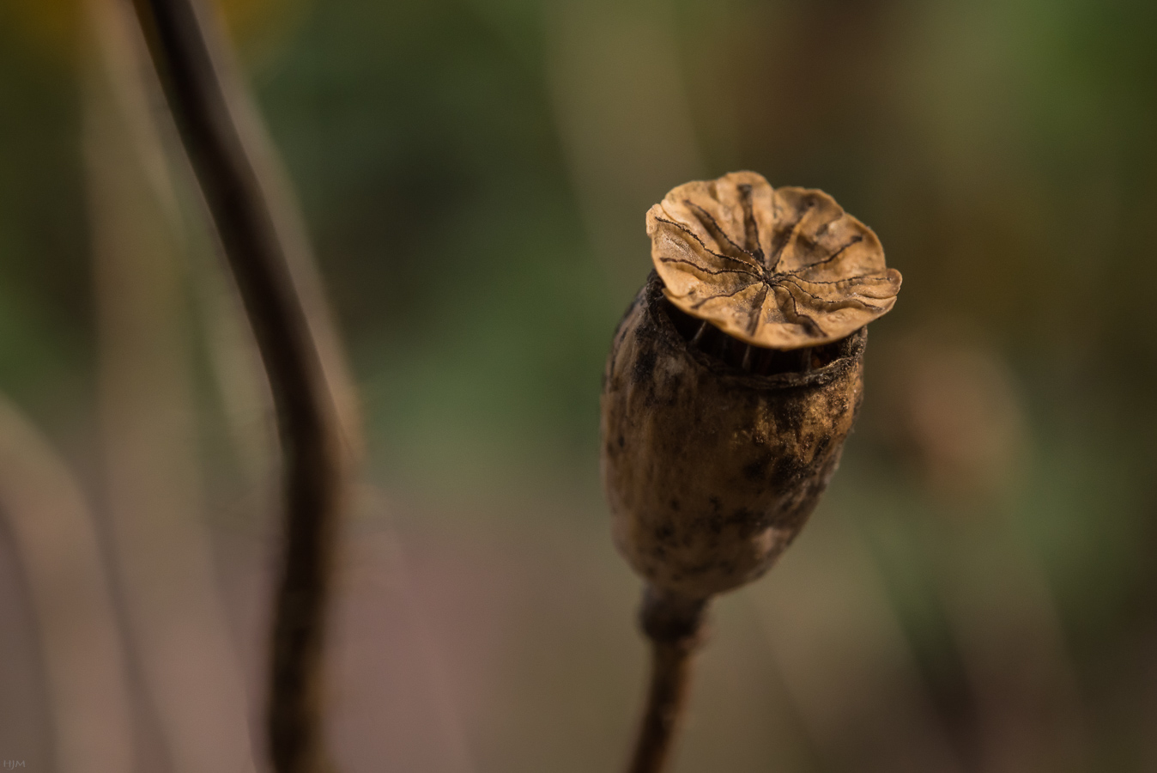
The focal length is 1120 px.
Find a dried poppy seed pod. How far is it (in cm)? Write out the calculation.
Location: (737, 377)
Edge pixels: (675, 593), (790, 190)
Size in the image = √((790 − 675)² + (593 − 190)²) = 419 px
Actual size ≈ 2.0 cm
Distance from the camera = focal length × actual size / size in the image = 1120 × 2.0 / 419 = 5.3 cm
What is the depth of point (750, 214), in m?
0.06
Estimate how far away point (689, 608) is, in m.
0.06
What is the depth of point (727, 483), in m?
0.05
